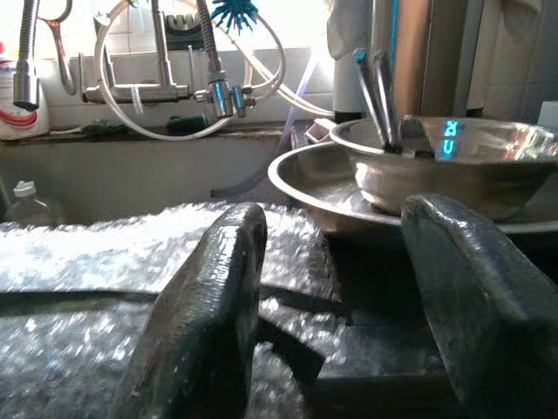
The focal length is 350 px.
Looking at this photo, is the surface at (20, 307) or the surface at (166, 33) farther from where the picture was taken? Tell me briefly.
It would be the surface at (166, 33).
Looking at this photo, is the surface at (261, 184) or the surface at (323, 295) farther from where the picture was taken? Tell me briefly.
It's the surface at (261, 184).
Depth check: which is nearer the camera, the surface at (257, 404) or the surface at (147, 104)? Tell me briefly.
The surface at (257, 404) is closer to the camera.
